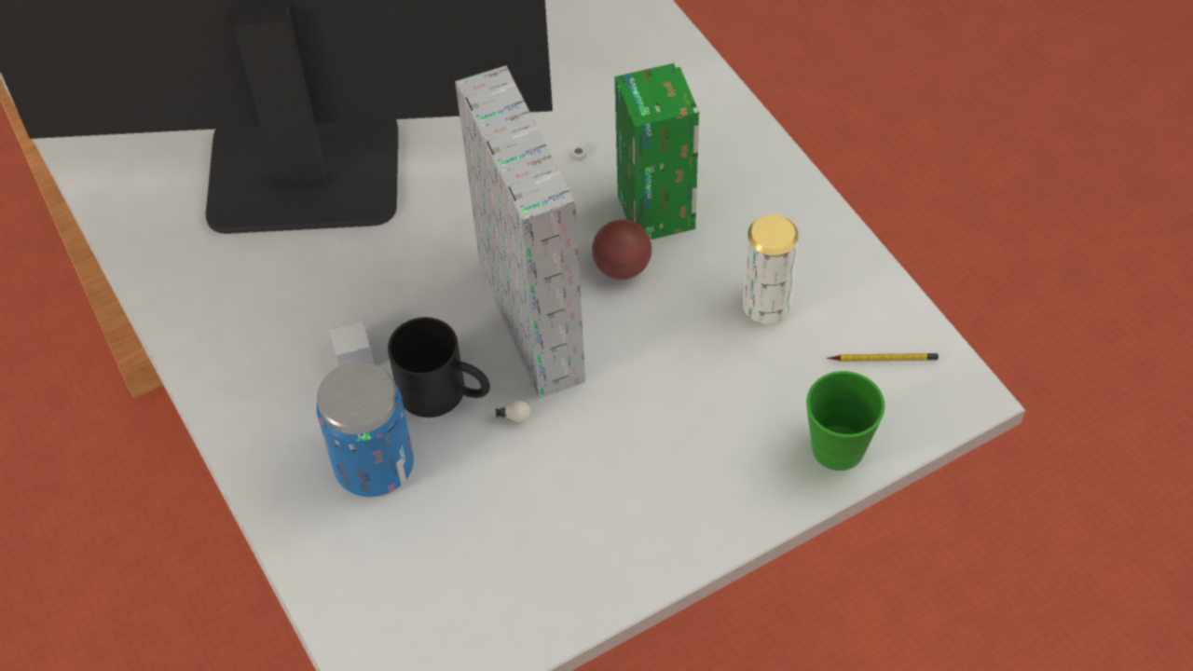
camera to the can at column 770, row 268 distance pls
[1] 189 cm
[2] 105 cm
[1]
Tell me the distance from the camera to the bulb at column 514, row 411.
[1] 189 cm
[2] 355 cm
[1]
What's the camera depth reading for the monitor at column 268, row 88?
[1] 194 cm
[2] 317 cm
[1]
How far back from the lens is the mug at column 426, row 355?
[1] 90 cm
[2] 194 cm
[2]
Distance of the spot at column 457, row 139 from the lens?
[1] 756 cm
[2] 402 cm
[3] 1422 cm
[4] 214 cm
[4]
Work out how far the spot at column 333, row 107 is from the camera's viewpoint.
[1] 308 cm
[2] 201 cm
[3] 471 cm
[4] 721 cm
[2]
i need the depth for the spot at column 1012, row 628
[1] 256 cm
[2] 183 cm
[1]
